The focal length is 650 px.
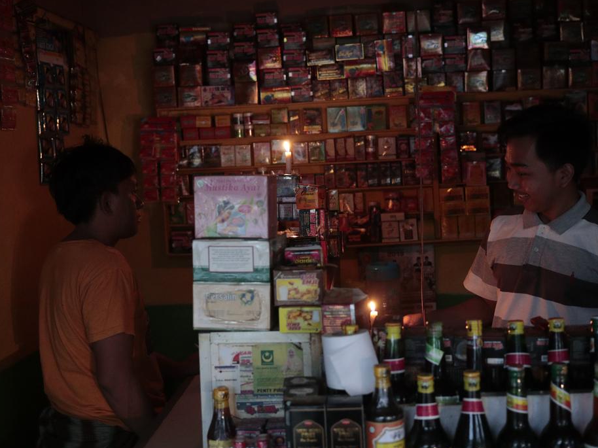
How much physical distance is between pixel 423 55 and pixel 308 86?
933 mm

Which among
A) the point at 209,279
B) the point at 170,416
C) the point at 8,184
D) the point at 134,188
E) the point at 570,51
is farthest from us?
the point at 570,51

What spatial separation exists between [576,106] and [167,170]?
3271 mm

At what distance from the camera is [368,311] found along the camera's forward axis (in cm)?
174

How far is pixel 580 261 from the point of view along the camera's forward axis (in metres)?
2.30

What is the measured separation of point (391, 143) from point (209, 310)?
150 inches

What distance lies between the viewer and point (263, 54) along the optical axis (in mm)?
5212

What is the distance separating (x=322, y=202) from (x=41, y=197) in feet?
6.82

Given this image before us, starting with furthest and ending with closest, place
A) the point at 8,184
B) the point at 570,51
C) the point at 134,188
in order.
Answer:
the point at 570,51, the point at 8,184, the point at 134,188

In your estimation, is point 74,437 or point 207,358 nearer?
point 207,358

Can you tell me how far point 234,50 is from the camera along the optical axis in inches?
207

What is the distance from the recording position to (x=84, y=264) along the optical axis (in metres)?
2.33

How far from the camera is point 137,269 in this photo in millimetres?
5564

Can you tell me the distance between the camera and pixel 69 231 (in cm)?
469

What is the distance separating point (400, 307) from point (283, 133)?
5.48 ft

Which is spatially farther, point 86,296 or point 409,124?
point 409,124

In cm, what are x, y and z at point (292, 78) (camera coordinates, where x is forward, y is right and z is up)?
(523, -5, 117)

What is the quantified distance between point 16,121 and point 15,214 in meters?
0.55

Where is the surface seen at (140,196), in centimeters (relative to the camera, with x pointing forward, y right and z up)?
(545, -132, 23)

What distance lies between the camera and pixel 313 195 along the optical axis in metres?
2.79

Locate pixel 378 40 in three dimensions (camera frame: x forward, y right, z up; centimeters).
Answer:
(518, 63, 145)

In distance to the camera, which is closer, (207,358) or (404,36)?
(207,358)

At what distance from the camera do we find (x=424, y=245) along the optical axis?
5499 mm
